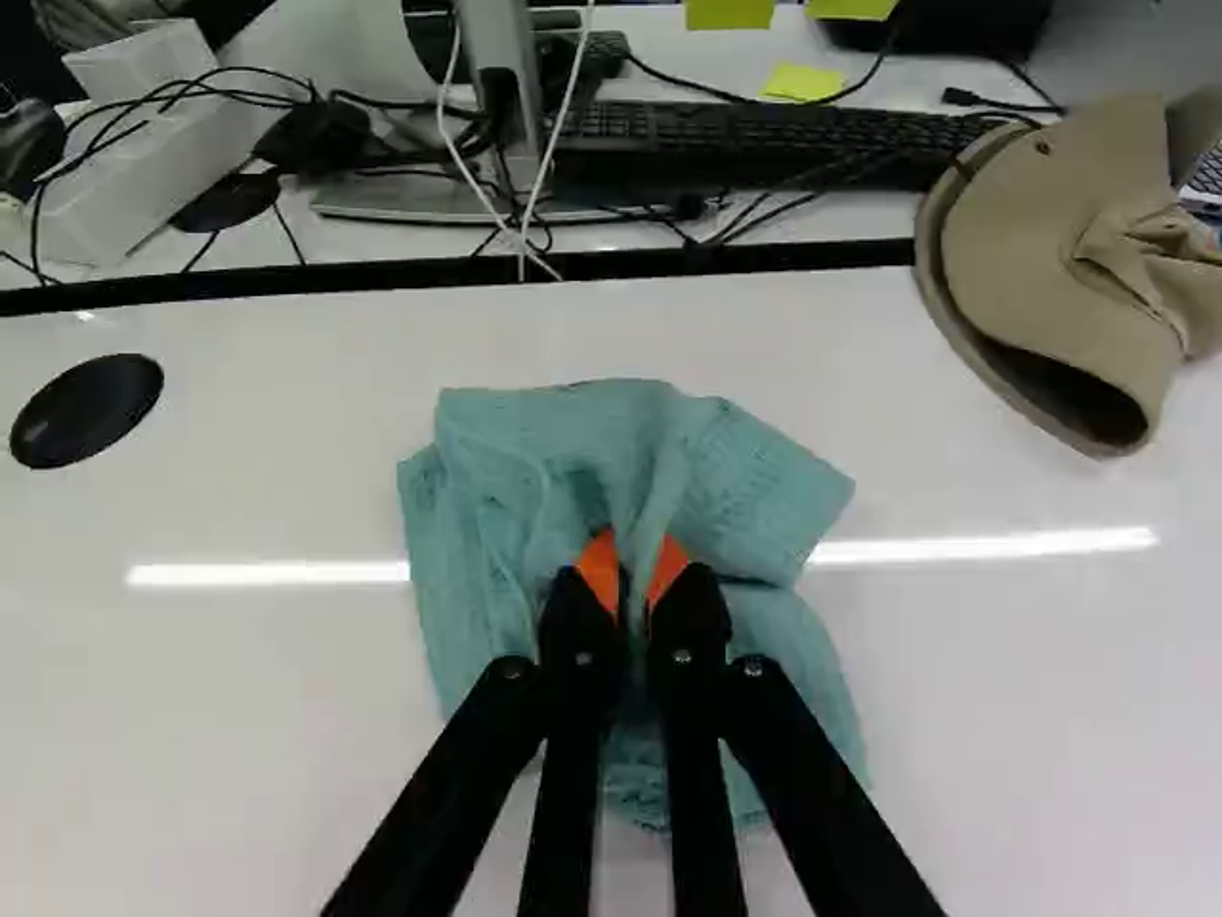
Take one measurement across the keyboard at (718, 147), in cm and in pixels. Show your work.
Physical size ~ 33.3 cm
Edges: (558, 147), (967, 147)
Apparent size = 967 - 558 = 409 px
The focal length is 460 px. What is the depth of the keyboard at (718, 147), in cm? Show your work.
Depth = focal length * physical size / apparent size = 460 * 33.3 / 409 = 37.5 cm
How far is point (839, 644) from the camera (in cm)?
19.8
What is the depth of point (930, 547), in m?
0.222
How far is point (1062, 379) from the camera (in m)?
0.275
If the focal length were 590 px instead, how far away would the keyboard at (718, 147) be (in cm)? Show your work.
Depth = focal length * physical size / apparent size = 590 * 33.3 / 409 = 48.0 cm
